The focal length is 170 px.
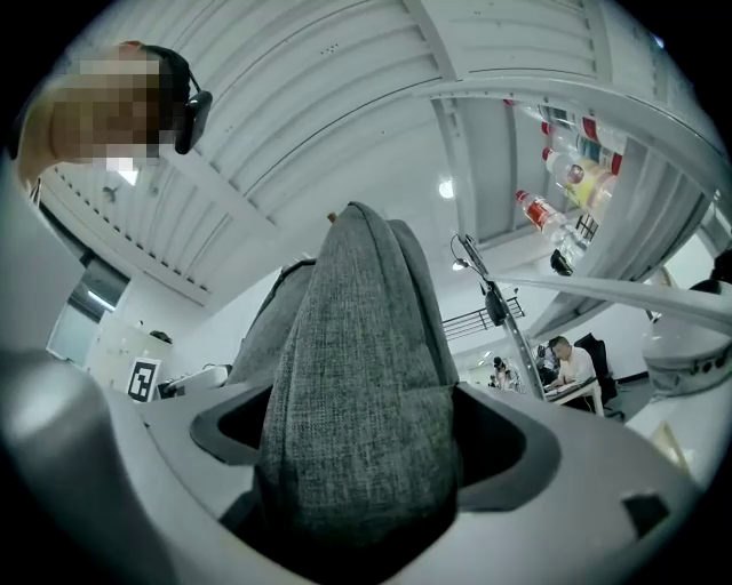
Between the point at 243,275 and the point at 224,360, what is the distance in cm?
143.0

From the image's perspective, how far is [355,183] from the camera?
1.276 metres

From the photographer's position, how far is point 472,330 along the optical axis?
18.501 feet

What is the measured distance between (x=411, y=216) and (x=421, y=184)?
322 mm

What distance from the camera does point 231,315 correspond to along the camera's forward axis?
96.59 inches

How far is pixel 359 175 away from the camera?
1230 mm

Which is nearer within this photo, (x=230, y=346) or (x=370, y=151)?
(x=370, y=151)

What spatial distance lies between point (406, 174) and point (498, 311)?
1.315 m

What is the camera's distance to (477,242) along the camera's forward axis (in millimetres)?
637

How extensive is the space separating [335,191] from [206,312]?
262.5 centimetres

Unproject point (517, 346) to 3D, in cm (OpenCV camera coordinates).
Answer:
(46.0, 15.5, 41.5)

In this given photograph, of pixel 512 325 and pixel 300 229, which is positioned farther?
pixel 300 229

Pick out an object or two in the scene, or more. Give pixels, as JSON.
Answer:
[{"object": "desk", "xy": [578, 390]}]

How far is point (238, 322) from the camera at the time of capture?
2.515 meters

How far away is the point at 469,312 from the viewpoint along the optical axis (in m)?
5.656

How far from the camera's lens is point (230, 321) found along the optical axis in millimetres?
2407

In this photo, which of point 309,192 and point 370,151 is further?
point 309,192

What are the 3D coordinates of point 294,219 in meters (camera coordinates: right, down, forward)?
(-0.670, -0.712, 1.475)
